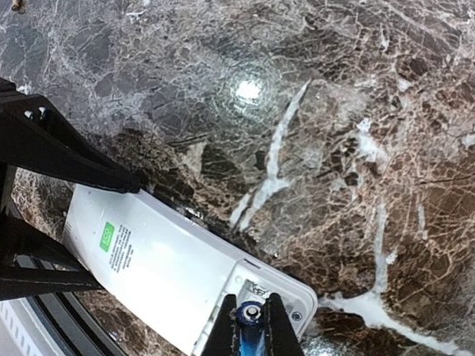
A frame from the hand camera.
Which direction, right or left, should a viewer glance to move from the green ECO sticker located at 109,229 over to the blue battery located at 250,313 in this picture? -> Right
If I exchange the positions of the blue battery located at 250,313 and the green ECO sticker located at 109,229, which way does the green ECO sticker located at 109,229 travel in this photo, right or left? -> Right
